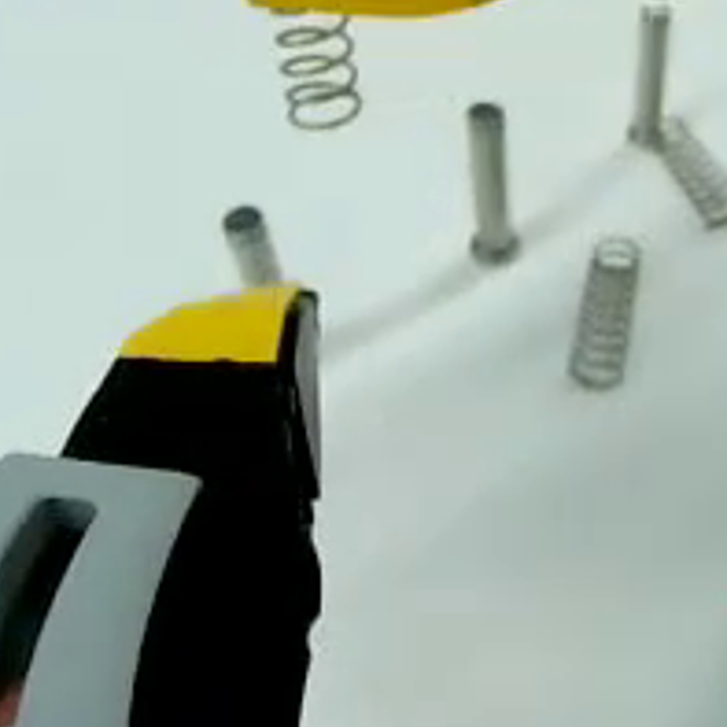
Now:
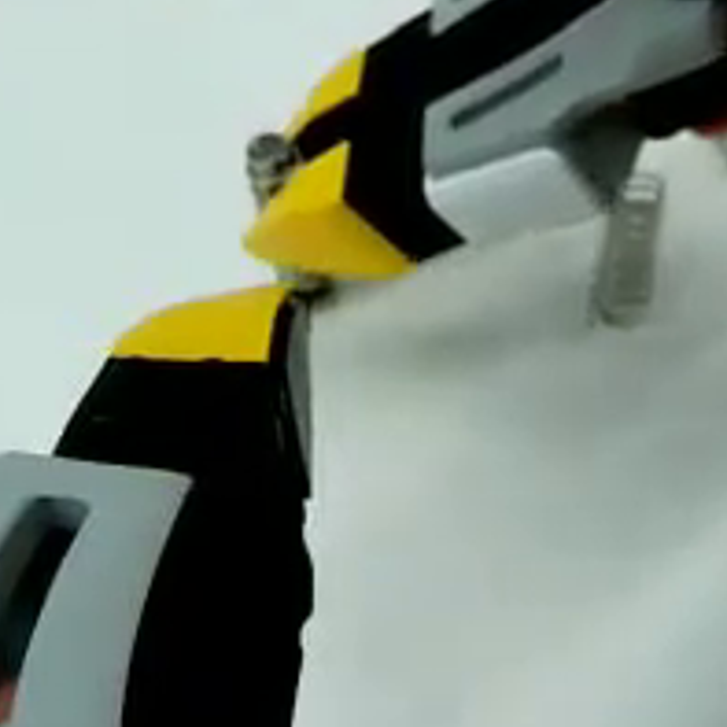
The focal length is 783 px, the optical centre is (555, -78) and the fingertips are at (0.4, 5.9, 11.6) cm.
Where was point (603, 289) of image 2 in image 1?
[582, 355]
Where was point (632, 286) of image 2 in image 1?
[610, 352]
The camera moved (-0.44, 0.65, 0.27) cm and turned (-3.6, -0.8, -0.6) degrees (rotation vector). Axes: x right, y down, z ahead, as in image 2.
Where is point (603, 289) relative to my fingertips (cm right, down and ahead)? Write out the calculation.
In image 1: (582, 355)
Lens distortion: too large to triangulate
Estimated depth ≈ 19.9 cm
Right of the camera ≈ 1.3 cm
Down from the camera ≈ 10.1 cm
From the fingertips = (right, down, depth) - fingertips = (1.3, 10.1, 19.9) - (0.4, 5.9, 11.6) = (0.9, 4.2, 8.3) cm
Between the fingers? no
